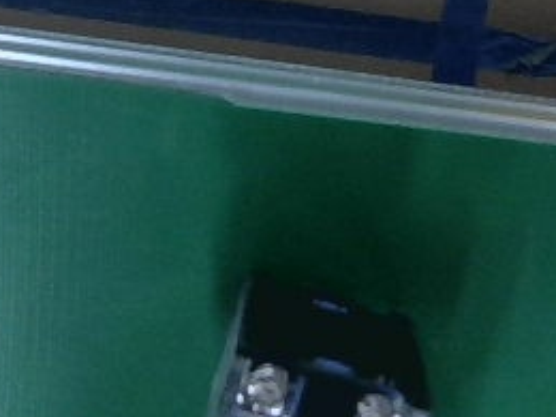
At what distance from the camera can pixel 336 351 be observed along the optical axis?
6.23 inches

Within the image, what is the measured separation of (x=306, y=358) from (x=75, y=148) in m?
0.050

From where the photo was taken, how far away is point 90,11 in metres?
0.225

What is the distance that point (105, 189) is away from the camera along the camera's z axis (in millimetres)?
164

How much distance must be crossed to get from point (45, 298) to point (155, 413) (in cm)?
2.8

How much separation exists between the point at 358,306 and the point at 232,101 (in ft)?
0.132

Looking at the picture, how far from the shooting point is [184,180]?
0.163 m

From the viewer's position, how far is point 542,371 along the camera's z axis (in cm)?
17.1

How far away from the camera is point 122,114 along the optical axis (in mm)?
160

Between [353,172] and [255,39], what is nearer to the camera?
[353,172]

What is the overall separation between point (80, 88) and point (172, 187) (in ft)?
0.071

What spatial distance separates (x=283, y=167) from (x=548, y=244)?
45 millimetres

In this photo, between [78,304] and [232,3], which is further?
[232,3]

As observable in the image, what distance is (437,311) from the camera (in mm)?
168

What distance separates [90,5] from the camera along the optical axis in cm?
22.5

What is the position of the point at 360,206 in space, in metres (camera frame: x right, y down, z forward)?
(0.013, 0.000, 0.163)

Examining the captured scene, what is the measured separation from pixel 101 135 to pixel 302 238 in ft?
0.121

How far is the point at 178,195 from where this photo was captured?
164mm

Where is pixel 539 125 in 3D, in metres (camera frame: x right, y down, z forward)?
(0.042, -0.013, 0.158)

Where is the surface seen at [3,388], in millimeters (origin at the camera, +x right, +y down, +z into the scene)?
(-48, 31, 178)

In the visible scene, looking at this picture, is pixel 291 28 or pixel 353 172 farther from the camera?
pixel 291 28
